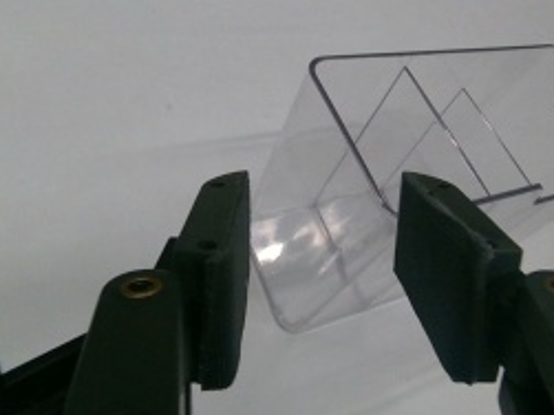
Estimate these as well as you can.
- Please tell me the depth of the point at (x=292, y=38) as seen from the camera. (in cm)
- ~31.3 centimetres
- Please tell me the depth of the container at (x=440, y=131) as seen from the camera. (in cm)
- ~21.1 centimetres
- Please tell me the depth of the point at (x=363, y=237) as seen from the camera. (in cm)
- ~14.5 centimetres
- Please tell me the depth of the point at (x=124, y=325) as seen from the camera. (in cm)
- ~6.5 centimetres
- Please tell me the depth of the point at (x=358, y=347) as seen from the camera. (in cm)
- ~21.4 centimetres
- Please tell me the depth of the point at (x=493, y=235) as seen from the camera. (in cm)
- ~8.2 centimetres
